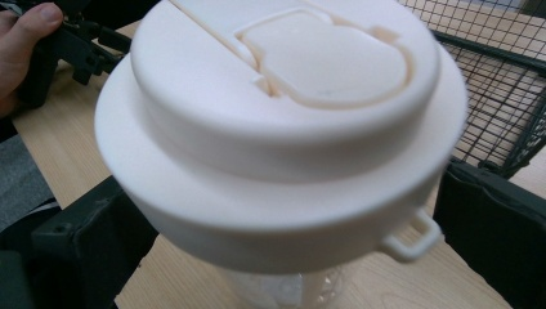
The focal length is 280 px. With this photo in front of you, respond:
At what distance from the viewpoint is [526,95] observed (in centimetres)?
28.7

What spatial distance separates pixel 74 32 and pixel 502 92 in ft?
1.488

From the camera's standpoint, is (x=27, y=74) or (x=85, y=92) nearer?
(x=27, y=74)

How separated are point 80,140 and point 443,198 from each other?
0.341 metres

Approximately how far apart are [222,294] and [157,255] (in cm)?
5.9

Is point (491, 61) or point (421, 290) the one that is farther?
point (491, 61)

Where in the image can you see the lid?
[283,121]

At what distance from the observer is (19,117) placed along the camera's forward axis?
336mm

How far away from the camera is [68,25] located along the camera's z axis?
0.286m

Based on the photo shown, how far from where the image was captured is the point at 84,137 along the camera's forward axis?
305 mm

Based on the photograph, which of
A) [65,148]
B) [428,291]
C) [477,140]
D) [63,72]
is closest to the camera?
[428,291]

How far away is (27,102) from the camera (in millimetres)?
329

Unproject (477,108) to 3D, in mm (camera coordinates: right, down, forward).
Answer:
(208, -46, 282)

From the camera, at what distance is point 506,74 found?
0.312 meters

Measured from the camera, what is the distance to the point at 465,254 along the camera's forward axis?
0.074 metres

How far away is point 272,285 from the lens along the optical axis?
0.185 metres

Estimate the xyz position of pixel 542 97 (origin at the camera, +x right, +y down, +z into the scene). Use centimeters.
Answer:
(27.2, -5.7, 28.0)

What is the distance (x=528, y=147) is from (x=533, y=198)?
18.9cm
